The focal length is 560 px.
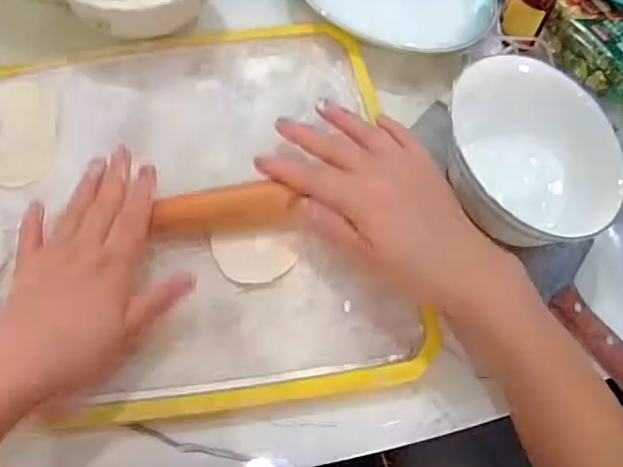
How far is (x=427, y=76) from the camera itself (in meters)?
0.485

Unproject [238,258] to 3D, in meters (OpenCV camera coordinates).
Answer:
(-0.049, 0.017, 0.376)

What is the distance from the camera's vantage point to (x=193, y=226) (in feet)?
1.171

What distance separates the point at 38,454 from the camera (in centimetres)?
31.6

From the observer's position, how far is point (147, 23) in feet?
1.288

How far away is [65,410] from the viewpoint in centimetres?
32.2

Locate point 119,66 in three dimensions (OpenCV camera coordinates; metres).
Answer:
(-0.148, -0.137, 0.417)

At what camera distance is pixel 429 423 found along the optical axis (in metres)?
0.379

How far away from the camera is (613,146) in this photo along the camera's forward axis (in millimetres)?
438

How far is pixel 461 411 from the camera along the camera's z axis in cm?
38.8

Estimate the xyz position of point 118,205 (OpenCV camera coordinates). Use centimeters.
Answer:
(-12.3, -1.8, 34.3)

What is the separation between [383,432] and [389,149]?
0.192 metres

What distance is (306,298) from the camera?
0.375 metres
